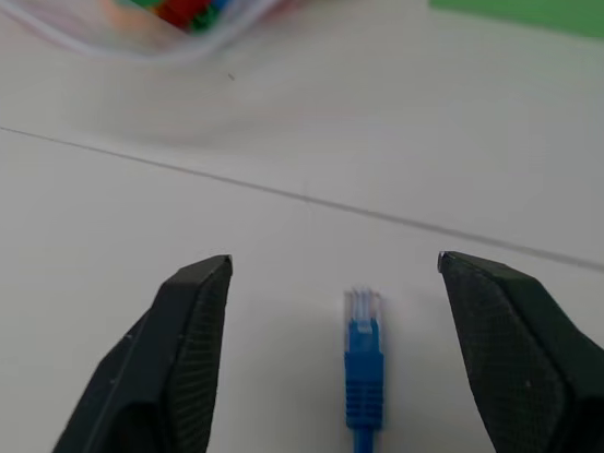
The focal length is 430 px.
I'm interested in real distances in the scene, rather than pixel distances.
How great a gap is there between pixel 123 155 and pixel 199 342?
0.149m

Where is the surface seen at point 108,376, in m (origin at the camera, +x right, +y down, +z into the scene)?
(-0.028, 0.022, 0.062)

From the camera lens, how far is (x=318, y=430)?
116mm

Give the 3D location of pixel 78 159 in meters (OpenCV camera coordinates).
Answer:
(-0.104, -0.031, 0.196)

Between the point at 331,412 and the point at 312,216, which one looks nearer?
the point at 331,412

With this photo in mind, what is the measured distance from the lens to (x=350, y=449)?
0.378ft

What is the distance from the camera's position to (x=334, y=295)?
14.3 centimetres

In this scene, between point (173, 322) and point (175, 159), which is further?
point (175, 159)

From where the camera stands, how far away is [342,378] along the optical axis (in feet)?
0.414

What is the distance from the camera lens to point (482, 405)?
3.19 inches

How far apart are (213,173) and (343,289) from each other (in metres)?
0.080

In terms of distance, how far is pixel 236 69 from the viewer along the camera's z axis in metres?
0.222

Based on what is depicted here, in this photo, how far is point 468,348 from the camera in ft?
0.293

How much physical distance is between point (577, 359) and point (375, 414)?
2.65 inches

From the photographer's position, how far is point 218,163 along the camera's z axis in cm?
19.0

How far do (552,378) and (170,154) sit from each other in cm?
17.3

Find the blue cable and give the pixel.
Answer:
[363, 376]

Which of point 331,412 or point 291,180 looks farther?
point 291,180
